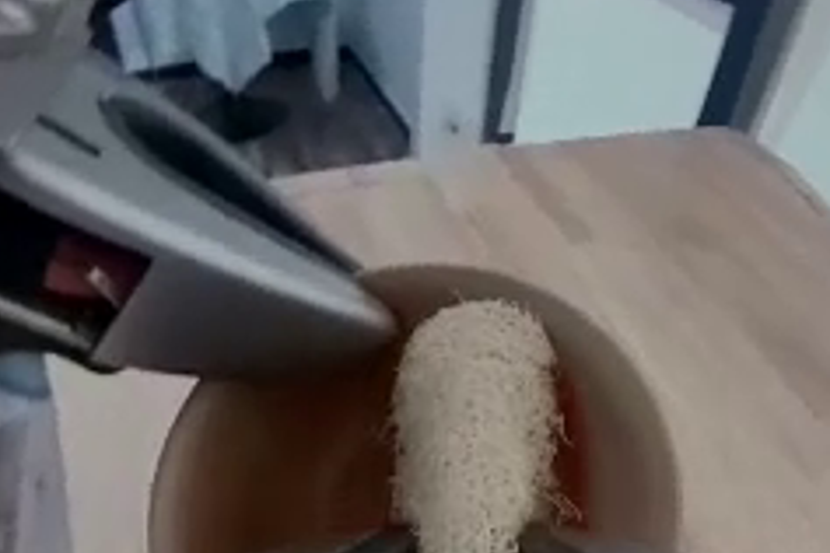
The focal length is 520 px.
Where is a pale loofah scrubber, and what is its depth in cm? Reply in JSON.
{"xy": [467, 456], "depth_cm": 10.8}
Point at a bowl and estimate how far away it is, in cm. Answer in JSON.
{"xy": [232, 495], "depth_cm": 12.4}
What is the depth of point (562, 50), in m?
1.457
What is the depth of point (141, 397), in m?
0.276
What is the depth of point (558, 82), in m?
1.513
